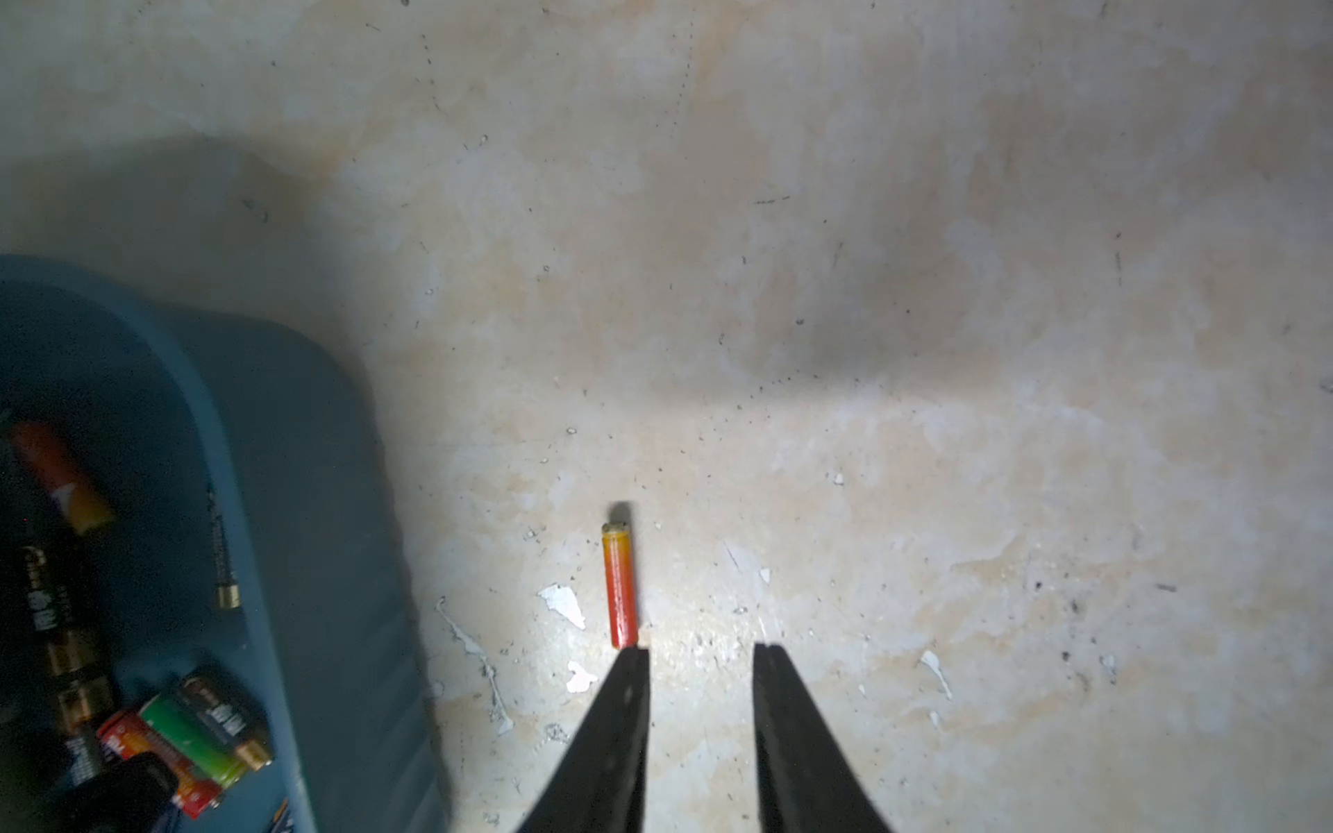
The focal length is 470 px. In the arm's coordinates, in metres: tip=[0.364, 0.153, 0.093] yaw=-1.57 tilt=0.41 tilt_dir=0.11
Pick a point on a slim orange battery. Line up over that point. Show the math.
Slim orange battery: at (618, 548)
Where the gripper would land: (690, 541)
Error right in the image ≈ -0.026 m
Error up in the image ≈ 0.000 m
Image right, in the arm's axes = (cos(yaw), sin(yaw)) = (cos(-1.57), sin(-1.57)) = (0.001, -1.000)
Image up, in the arm's axes = (-sin(yaw), cos(yaw)) = (1.000, 0.001)
Move = error right · image right + error up · image up = -0.026 · (0.001, -1.000) + 0.000 · (1.000, 0.001) = (0.000, 0.026) m
Goal = tip + move = (0.364, 0.153) + (0.000, 0.026) = (0.364, 0.179) m
Length of the move = √(0.000² + 0.026²) = 0.026 m
Lined up before moving (within 0.02 m)? 0.026 ≥ 0.02, so no
